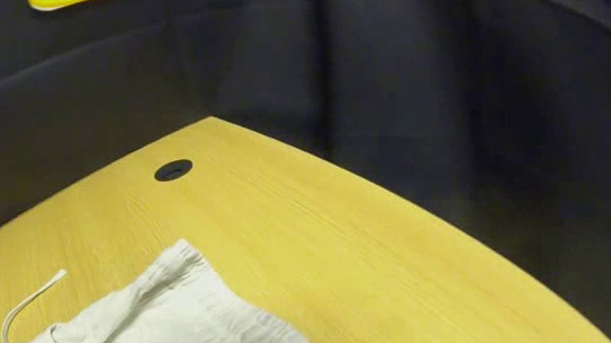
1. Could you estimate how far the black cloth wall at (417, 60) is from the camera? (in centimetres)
approx. 53.9 cm
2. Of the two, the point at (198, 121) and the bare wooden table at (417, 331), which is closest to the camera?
the bare wooden table at (417, 331)
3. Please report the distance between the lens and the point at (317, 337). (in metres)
approx. 0.206 m
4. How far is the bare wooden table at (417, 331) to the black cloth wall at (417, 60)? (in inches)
approx. 18.5 in
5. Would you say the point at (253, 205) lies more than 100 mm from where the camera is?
yes
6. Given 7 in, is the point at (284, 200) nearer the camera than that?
no
